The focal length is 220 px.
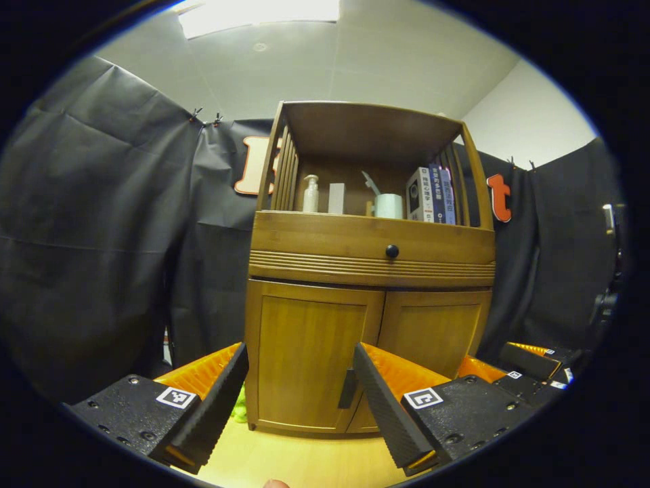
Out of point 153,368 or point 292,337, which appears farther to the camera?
point 153,368

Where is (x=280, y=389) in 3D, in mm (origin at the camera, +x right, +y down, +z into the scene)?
(-88, 364, 371)

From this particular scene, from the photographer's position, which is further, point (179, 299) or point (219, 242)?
point (219, 242)

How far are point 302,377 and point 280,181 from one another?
58.8 centimetres

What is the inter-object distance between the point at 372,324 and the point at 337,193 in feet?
1.573

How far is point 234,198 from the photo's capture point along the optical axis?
86.2cm

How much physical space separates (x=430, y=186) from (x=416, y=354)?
0.534 metres

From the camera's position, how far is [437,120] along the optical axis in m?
0.509

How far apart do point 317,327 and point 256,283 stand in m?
0.152

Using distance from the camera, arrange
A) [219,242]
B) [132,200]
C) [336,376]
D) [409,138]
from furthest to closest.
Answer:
[219,242] > [409,138] > [132,200] > [336,376]

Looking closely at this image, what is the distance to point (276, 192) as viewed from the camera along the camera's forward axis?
0.588 metres

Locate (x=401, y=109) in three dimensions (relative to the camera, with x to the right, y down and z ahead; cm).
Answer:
(24.4, -45.4, 50.4)

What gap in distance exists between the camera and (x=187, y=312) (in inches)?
27.25

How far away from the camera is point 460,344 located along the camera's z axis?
38.6 centimetres

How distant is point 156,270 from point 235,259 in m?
0.327

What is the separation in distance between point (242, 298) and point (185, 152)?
76.9cm

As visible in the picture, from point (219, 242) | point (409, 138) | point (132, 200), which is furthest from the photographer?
point (219, 242)

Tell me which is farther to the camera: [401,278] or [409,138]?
[409,138]

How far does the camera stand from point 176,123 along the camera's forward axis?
2.066ft

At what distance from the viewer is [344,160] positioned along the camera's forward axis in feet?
2.677

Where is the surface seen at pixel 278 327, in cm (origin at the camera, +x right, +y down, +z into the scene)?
(-8.7, 18.4, 38.7)

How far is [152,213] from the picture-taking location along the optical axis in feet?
1.857

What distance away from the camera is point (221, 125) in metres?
0.893
